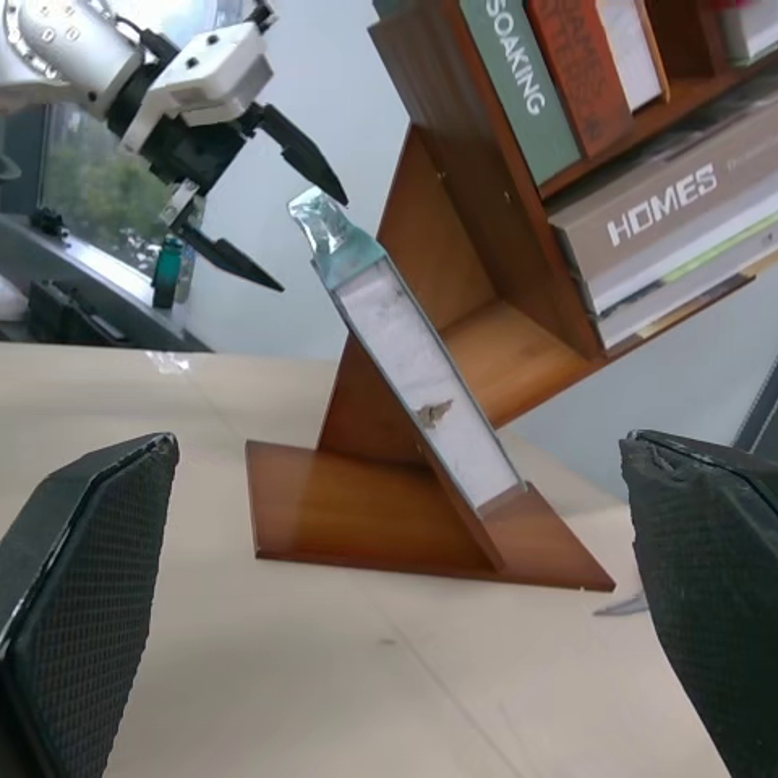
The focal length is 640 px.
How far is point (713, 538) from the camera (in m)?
0.075
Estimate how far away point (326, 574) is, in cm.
40.2
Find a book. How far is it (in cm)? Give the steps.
Position in the image: (500, 28)
Endpoints: (496, 93), (548, 73)
Apparent size = √((548 − 496)² + (93 − 73)²) = 56 px
Real size ≈ 3.0 cm
Depth = focal length × real size ÷ apparent size = 640 × 3.0 ÷ 56 = 34.3 cm
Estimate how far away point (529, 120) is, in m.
0.343
